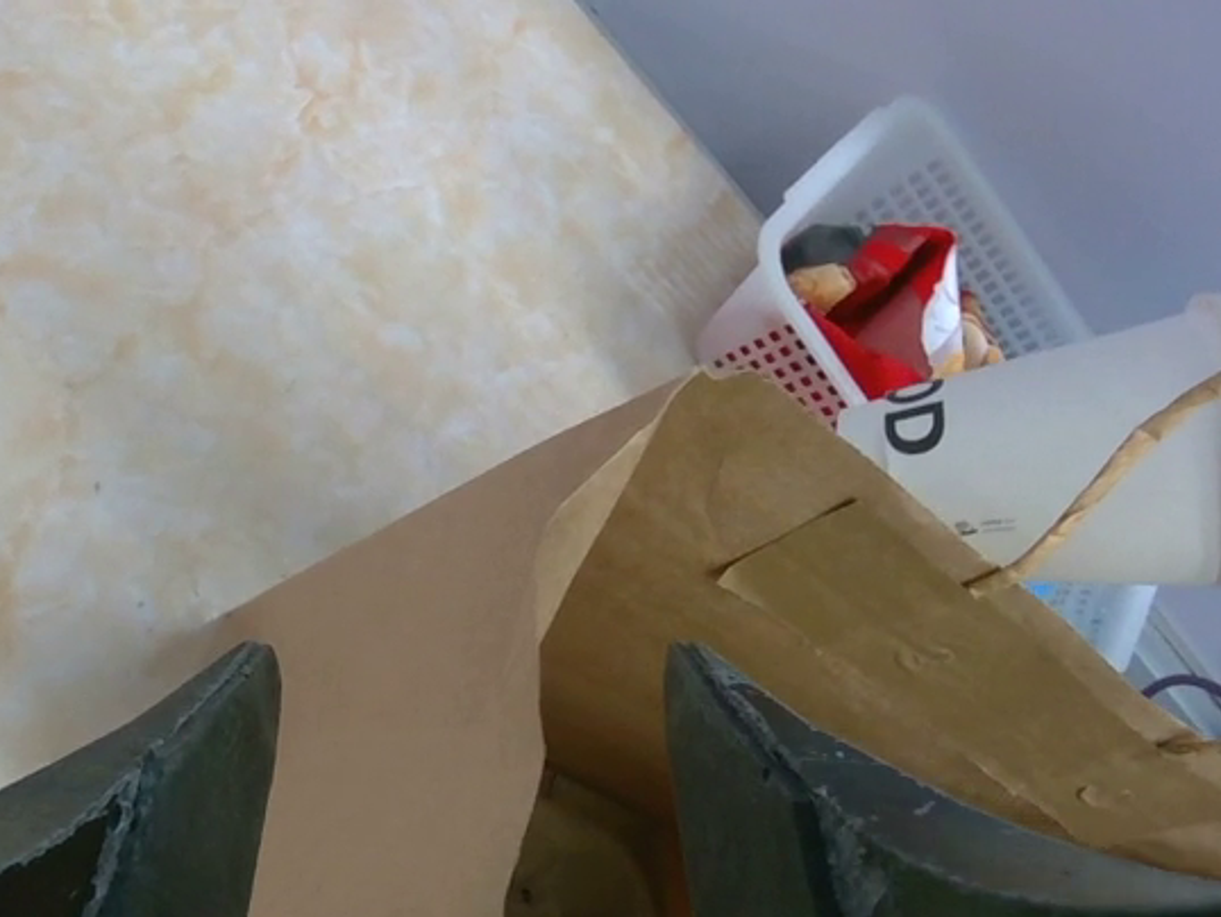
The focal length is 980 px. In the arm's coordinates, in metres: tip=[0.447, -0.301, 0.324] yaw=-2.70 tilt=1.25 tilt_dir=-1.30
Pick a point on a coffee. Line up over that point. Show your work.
Coffee: at (1081, 443)
Going straight down, the gripper lands at: (141, 806)
Gap right in the image ≈ 0.208 m
Gap up in the image ≈ 0.090 m
Image right, in the arm's axes = (cos(yaw), sin(yaw)) = (cos(-2.70), sin(-2.70)) = (-0.904, -0.427)
Image up, in the arm's axes = (-sin(yaw), cos(yaw)) = (0.427, -0.904)
Move = gap right × image right + gap up × image up = 0.208 × (-0.904, -0.427) + 0.090 × (0.427, -0.904) = (-0.150, -0.170) m
Goal = tip + move = (0.447, -0.301) + (-0.150, -0.170) = (0.297, -0.471) m
Distance to move = √((-0.150)² + (-0.170)²) = 0.227 m
Lined up before moving (within 0.02 m)? 0.227 ≥ 0.02, so no
